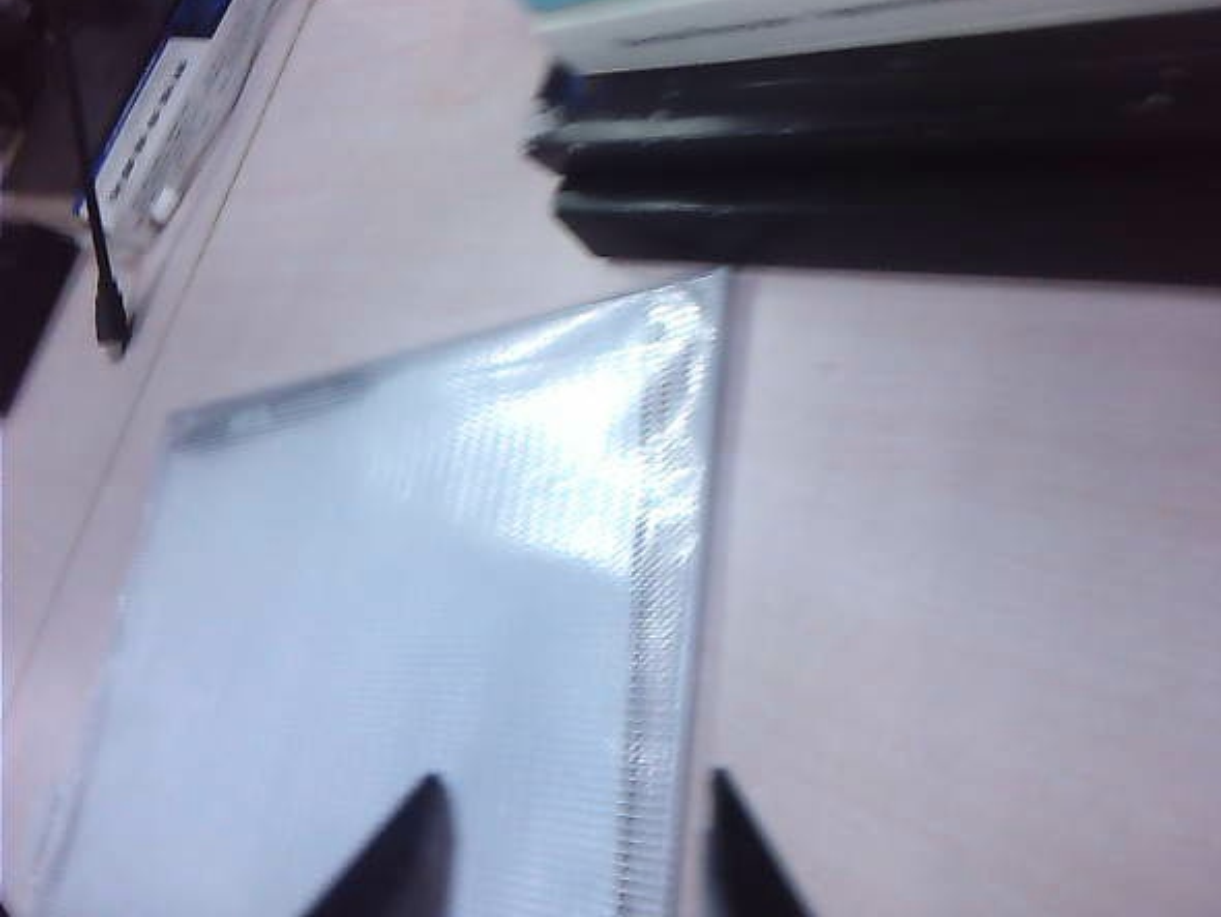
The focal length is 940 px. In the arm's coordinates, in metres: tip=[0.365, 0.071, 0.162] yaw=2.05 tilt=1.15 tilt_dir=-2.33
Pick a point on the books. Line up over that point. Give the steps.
Books: at (932, 154)
Spot straight below the gripper: (1016, 863)
Error right in the image ≈ 0.017 m, ignoring height (the point only appears left of the landing spot because of the viewpoint)
Error up in the image ≈ 0.142 m
Image right, in the arm's axes = (cos(yaw), sin(yaw)) = (cos(2.05), sin(2.05)) = (-0.461, 0.887)
Image up, in the arm's axes = (-sin(yaw), cos(yaw)) = (-0.887, -0.461)
Move = error right × image right + error up × image up = 0.017 × (-0.461, 0.887) + 0.142 × (-0.887, -0.461) = (-0.134, -0.050) m
New position = tip + move = (0.365, 0.071) + (-0.134, -0.050) = (0.231, 0.021) m
Distance to move = √((-0.134)² + (-0.050)²) = 0.143 m
Lined up before moving (within 0.02 m)? 0.143 ≥ 0.02, so no
